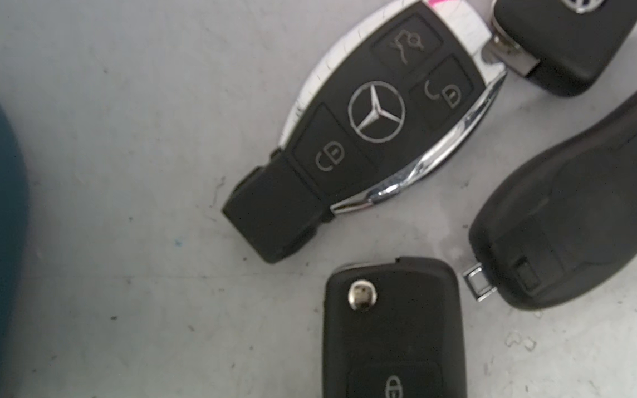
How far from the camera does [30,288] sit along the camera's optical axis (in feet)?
0.34

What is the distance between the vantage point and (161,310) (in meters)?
0.10

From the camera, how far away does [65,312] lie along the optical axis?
104 millimetres

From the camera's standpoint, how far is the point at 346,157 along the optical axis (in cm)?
8.3

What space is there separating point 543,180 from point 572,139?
0.01 metres

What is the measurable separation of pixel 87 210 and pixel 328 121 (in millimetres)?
63

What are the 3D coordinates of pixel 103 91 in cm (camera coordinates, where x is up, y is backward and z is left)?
(2.4, -10.5, 4.9)

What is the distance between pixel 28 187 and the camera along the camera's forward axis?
103 mm

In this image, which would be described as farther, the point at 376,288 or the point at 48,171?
the point at 48,171

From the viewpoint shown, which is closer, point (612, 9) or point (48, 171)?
point (612, 9)

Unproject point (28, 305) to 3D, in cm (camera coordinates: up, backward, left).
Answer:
(-2.4, -10.5, 6.7)

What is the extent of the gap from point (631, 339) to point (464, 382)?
53 mm

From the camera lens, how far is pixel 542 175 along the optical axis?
0.245 ft

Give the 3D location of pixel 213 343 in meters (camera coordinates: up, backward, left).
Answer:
(-0.034, -0.099, 0.025)

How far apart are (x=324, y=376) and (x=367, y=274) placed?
0.02 metres

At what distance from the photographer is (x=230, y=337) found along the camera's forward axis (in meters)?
0.10

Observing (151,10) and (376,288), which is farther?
(151,10)

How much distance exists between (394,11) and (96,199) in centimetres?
8.2

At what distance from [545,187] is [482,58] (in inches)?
1.22

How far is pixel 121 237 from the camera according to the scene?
103 millimetres

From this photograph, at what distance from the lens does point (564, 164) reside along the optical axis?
0.07 m
